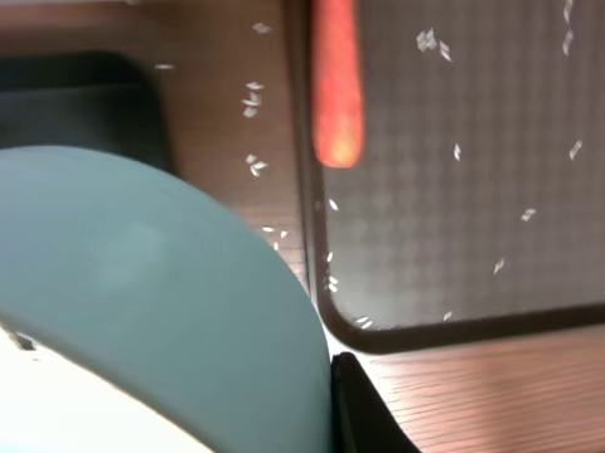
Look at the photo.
**How far is pixel (434,380) from me, looking through this camera?**
29.6 centimeters

**How far is pixel (208,170) from me, looking through this camera?**
25.4 centimeters

**How far is pixel (314,397) from me, looking through this camera?**
7.6 centimeters

**How far is pixel (143,45) from me, looking through this camera?**
23.7 centimeters

**How far is pixel (604,370) from me, looking through this camera?**
30.8 centimeters

